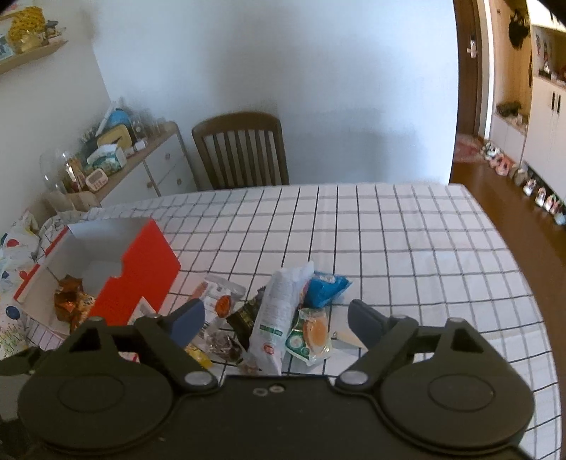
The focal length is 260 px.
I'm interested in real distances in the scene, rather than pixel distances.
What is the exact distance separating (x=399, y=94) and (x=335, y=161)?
1.391 feet

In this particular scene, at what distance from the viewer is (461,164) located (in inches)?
72.48

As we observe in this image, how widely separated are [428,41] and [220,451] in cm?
117.7

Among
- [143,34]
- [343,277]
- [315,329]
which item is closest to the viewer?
[315,329]

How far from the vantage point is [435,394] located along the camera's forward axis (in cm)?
4.5

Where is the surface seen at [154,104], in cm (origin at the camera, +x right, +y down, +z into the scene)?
(-58.6, -64.8, 102.6)

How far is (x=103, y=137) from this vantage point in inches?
32.65

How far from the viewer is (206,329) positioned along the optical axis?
295 mm

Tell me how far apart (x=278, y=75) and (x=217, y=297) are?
92.9cm

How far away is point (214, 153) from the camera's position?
116.0cm

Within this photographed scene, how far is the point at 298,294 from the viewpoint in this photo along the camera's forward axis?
0.875ft

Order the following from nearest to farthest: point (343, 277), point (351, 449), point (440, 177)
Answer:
point (351, 449)
point (343, 277)
point (440, 177)

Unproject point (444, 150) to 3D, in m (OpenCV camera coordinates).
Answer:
(0.757, -0.411, 0.974)

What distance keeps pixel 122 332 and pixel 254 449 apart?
0.206 feet

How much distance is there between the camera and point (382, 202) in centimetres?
44.3

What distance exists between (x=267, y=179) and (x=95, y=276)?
2.812 feet

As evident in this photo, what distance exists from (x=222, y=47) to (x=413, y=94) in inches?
31.14

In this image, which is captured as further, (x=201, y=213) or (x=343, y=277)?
(x=201, y=213)

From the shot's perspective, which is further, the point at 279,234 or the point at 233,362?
the point at 279,234

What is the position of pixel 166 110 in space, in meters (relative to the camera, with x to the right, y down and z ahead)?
(-0.520, -0.614, 1.046)

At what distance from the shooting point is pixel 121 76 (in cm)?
91.8

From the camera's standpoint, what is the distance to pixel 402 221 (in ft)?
1.307
